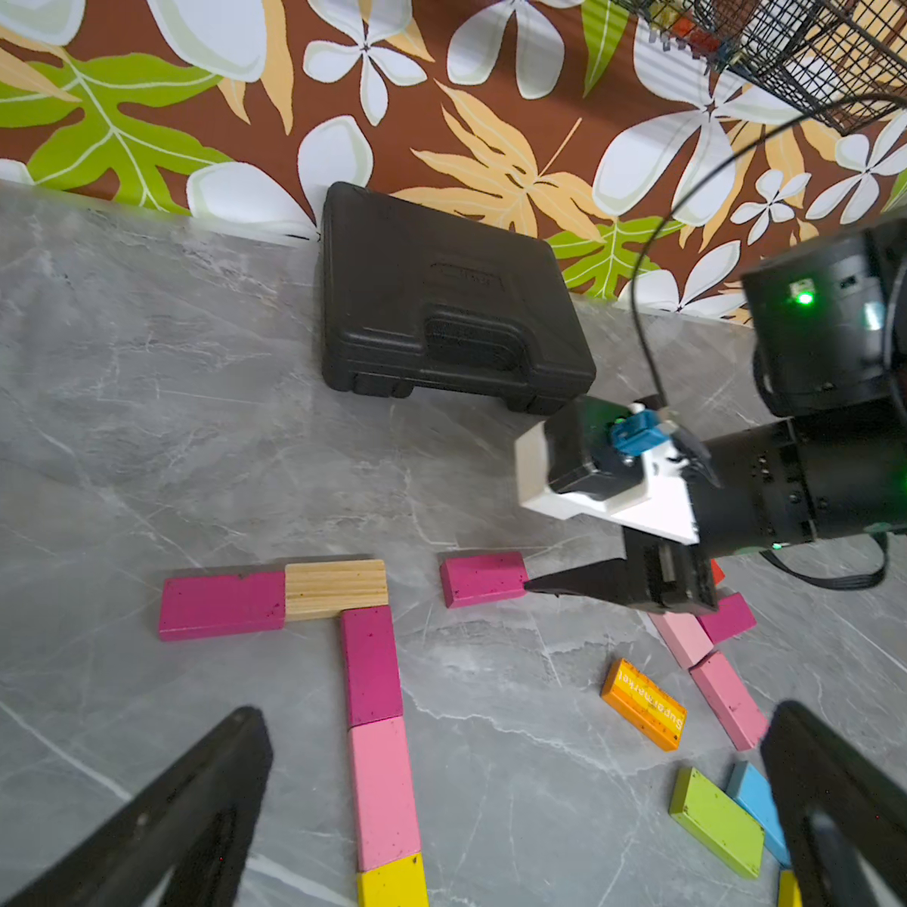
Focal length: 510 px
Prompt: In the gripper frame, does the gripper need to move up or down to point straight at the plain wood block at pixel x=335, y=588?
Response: down

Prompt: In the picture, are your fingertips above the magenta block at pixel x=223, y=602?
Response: no

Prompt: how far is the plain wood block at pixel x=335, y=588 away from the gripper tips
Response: roughly 24.3 centimetres

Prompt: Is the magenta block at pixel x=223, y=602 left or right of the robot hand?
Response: left

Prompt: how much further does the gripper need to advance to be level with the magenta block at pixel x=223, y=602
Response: roughly 15.2 centimetres

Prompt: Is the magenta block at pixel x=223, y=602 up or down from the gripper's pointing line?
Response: down

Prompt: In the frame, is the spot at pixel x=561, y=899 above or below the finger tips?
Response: below

